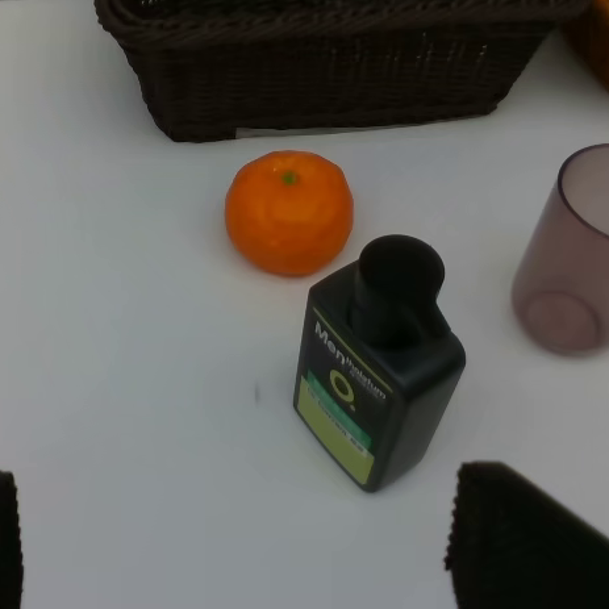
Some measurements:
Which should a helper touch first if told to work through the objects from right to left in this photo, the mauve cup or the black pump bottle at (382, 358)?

The mauve cup

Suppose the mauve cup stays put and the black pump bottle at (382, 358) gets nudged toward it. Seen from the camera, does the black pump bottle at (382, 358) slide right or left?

Right

